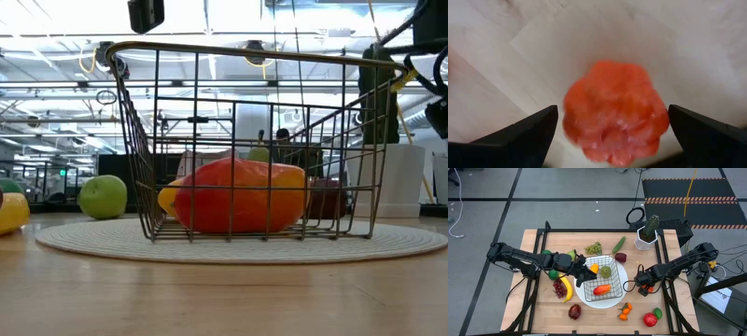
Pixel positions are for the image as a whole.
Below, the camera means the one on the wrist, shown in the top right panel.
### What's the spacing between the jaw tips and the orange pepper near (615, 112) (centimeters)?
Roughly 1.9 cm

